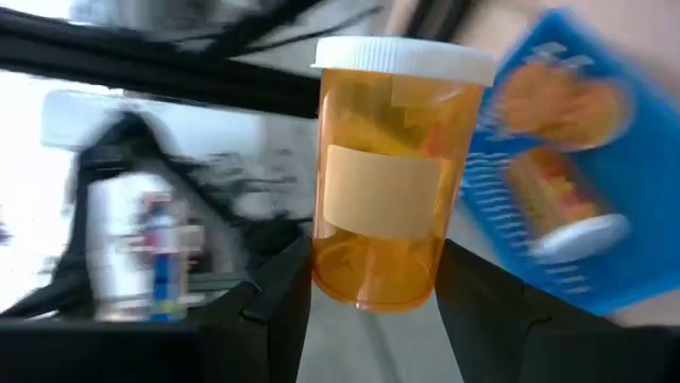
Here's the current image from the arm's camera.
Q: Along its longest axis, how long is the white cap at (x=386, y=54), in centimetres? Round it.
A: 4cm
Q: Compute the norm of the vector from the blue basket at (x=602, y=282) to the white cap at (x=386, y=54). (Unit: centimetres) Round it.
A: 20cm
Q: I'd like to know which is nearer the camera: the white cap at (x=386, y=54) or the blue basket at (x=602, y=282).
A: The white cap
